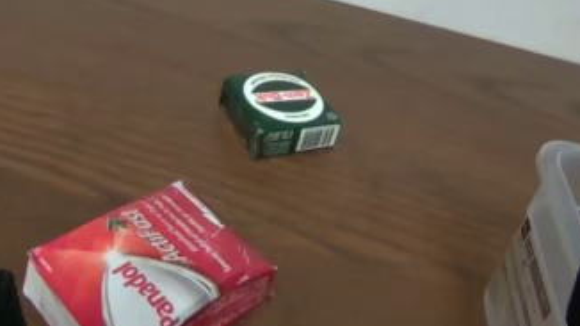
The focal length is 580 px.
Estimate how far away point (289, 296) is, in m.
0.294
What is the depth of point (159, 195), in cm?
28.4
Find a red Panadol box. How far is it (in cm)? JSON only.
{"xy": [148, 277], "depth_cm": 24.1}
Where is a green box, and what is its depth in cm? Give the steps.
Position in the image: (283, 116)
Edge pixels: (230, 118), (331, 107)
Size in the image = √((331 − 230)² + (118 − 107)²) = 102 px
Physical size ≈ 6.9 cm
Distance from the camera = focal length × physical size ÷ size in the image = 580 × 6.9 ÷ 102 = 39.2 cm
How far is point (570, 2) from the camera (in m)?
0.591
